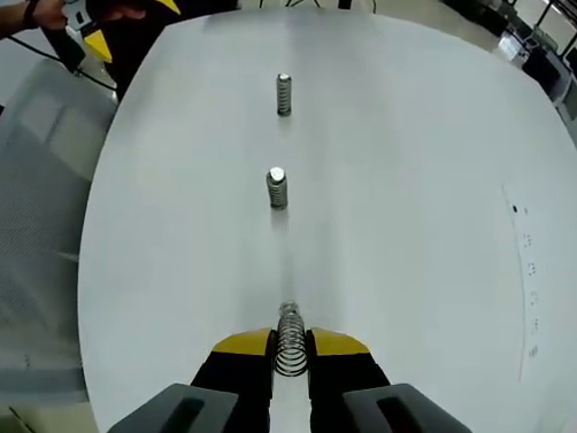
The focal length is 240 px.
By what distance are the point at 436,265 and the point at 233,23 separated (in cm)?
52.3

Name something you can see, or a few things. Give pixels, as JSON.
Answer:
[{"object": "small spring", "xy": [289, 341]}]

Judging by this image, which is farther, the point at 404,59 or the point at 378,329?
the point at 404,59

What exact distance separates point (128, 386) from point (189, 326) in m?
0.113

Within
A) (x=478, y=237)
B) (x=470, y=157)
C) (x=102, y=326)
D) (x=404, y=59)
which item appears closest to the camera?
(x=102, y=326)

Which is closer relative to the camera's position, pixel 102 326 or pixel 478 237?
pixel 102 326

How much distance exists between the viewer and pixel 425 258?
0.216 meters

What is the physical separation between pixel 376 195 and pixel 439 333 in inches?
6.28

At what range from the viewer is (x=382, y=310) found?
201 mm

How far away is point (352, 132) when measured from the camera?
0.864 ft

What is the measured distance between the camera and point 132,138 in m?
0.264

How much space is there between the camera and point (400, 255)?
0.218 m

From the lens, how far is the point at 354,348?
83 millimetres

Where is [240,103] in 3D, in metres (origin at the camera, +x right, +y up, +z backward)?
(-0.059, 0.141, -0.277)

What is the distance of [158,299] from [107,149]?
22.2 cm

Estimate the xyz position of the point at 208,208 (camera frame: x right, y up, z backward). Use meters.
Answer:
(-0.079, 0.008, -0.232)

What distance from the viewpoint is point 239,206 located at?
0.233 m

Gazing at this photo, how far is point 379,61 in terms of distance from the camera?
1.042 feet
